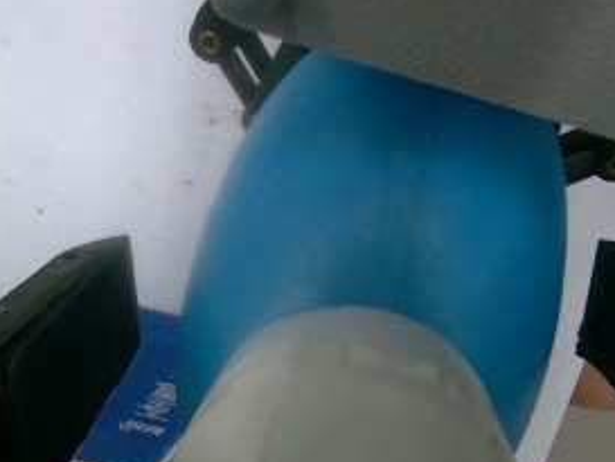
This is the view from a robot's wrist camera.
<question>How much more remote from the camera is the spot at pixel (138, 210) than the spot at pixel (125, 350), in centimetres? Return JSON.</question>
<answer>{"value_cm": 26.5}</answer>
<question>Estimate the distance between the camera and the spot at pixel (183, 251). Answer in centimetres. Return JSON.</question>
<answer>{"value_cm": 36.3}</answer>
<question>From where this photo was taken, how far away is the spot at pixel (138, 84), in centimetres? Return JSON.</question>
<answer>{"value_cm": 33.5}</answer>
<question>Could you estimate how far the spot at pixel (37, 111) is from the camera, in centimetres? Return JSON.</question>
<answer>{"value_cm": 34.6}</answer>
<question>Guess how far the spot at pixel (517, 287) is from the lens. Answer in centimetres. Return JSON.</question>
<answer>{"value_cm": 7.8}</answer>
